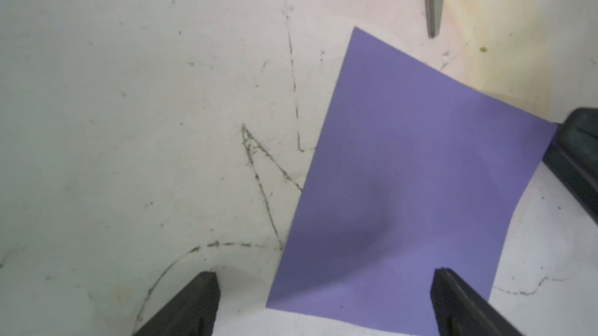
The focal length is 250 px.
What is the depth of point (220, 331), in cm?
9.5
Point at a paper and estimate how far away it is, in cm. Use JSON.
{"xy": [428, 158], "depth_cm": 12.0}
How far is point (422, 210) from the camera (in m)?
0.120
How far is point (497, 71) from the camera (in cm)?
13.1
